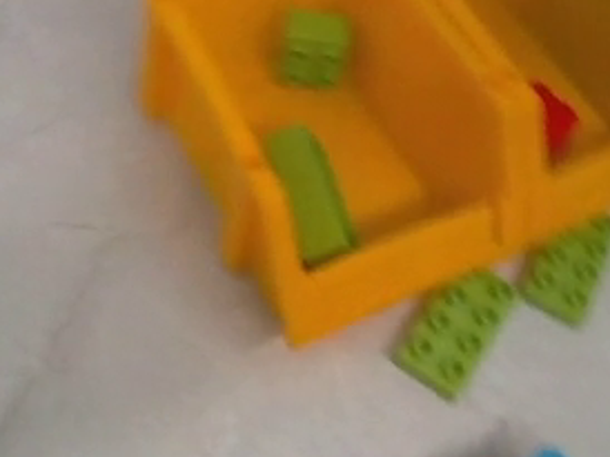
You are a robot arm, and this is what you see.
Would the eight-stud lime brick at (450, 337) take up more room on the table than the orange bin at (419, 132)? No
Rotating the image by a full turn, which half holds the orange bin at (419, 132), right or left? Right
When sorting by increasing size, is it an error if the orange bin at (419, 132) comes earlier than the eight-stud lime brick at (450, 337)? Yes
